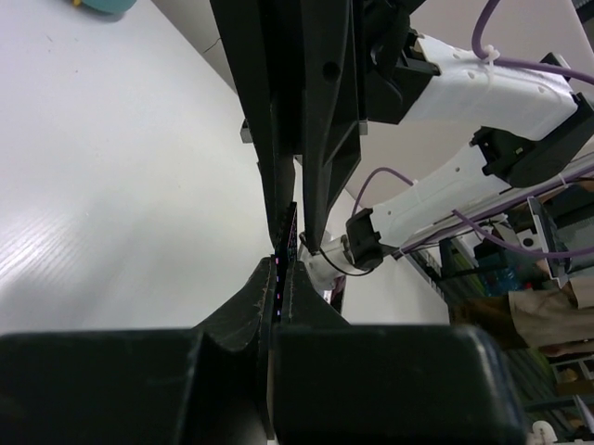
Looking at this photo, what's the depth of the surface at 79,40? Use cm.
50.3 centimetres
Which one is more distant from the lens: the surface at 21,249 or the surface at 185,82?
The surface at 185,82
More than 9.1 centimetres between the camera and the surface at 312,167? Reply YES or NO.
YES
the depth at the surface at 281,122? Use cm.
18.7 centimetres
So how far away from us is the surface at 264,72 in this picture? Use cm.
17.1 centimetres
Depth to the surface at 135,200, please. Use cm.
45.9 centimetres
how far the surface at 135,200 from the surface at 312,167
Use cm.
36.1 centimetres
